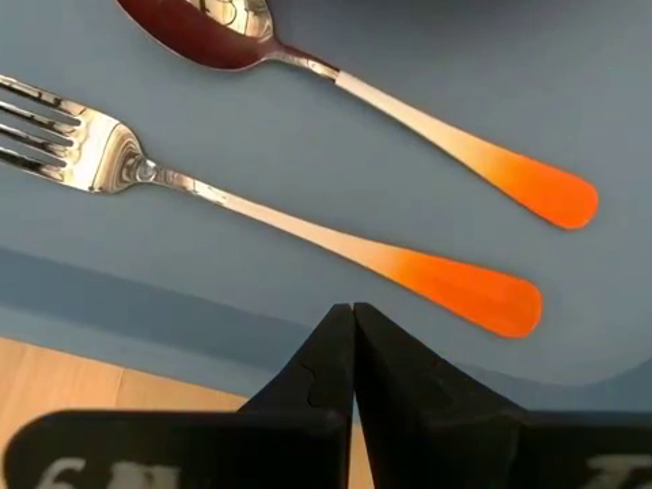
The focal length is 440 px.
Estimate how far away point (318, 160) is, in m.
0.15
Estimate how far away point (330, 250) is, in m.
0.15
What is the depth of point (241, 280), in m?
0.15
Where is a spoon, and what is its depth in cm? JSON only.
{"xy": [218, 31], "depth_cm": 14.0}
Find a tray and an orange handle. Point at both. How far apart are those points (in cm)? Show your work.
Tray: pixel (133, 279), depth ~ 14.9 cm
Orange handle: pixel (544, 188), depth ~ 15.2 cm
Offset across the image ~ 14.5 cm
Depth offset = 15.2 - 14.9 = 0.3 cm
Straight-line distance = sqrt(offset across the image**2 + depth offset**2) = sqrt(14.5**2 + 0.3**2) = 14.5 cm
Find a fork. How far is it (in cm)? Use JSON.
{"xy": [86, 155], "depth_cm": 14.5}
